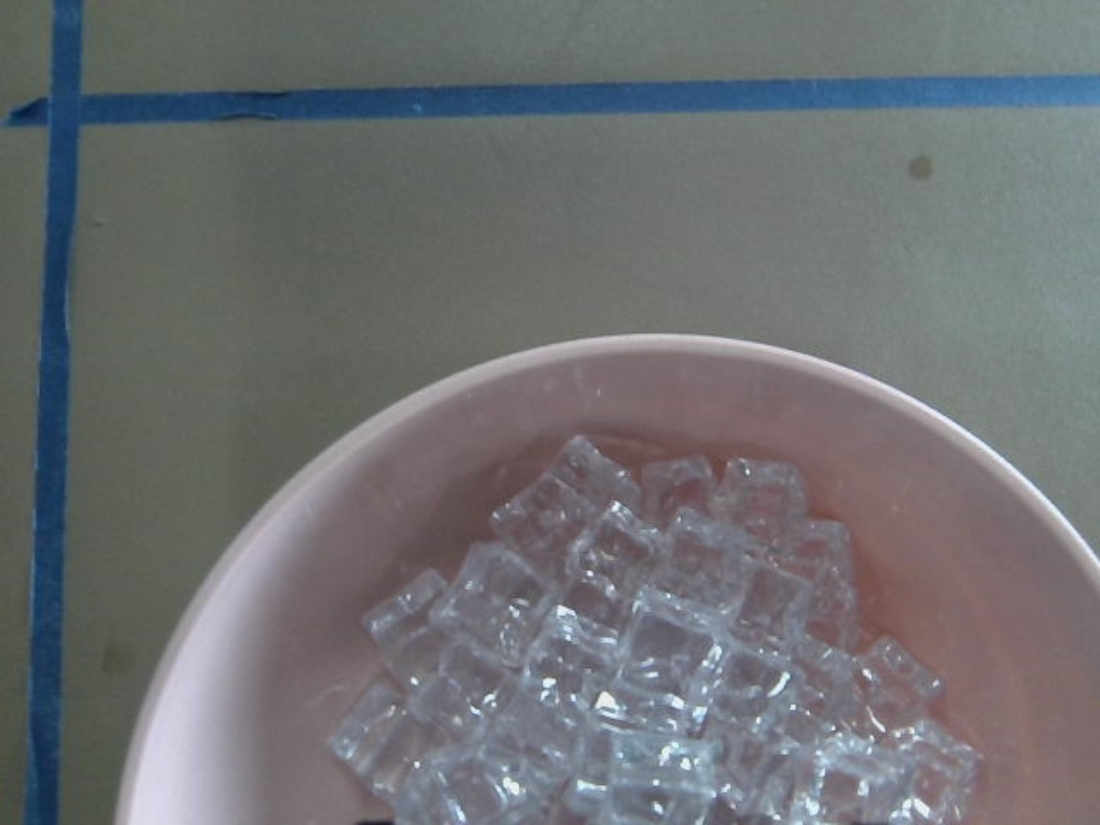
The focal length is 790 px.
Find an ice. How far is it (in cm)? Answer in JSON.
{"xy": [499, 600], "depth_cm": 20.6}
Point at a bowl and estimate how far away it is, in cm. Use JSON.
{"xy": [975, 574], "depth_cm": 17.7}
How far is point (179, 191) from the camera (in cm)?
25.6
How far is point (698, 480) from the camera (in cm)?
21.0
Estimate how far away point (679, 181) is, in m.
0.258
